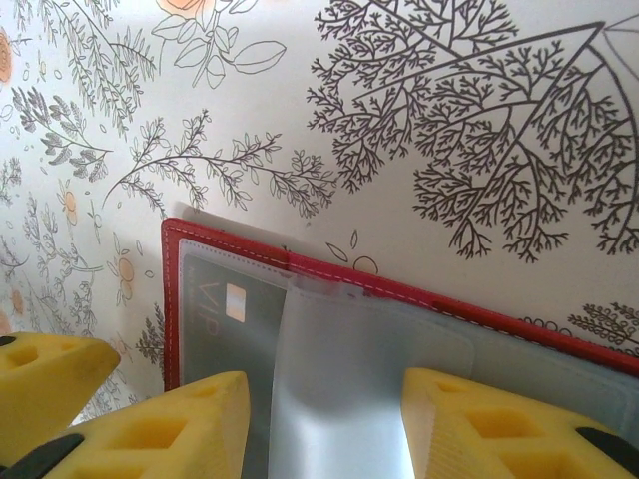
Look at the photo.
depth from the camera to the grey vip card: 12 cm
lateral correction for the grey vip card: left: 3 cm
